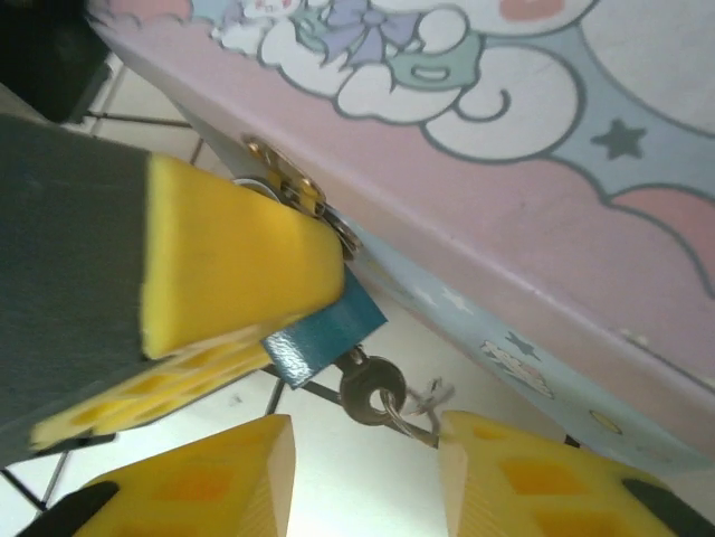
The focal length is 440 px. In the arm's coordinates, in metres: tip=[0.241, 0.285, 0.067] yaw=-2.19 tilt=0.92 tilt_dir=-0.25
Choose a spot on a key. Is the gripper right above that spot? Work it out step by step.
Key: pixel (369, 375)
Where the gripper would land: (366, 436)
Gap right in the picture ≈ 0.004 m
Gap up in the picture ≈ 0.012 m
Picture right, in the arm's axes = (cos(yaw), sin(yaw)) = (cos(-2.19), sin(-2.19)) = (-0.580, -0.814)
Picture up, in the arm's axes = (-sin(yaw), cos(yaw)) = (0.814, -0.580)
Move = gap right · picture right + gap up · picture up = 0.004 · (-0.580, -0.814) + 0.012 · (0.814, -0.580) = (0.007, -0.010) m
New position = tip + move = (0.241, 0.285) + (0.007, -0.010) = (0.248, 0.275) m
Distance to move = √(0.007² + (-0.010)²) = 0.012 m
Lined up (within 0.02 m)? 0.012 < 0.02, so yes
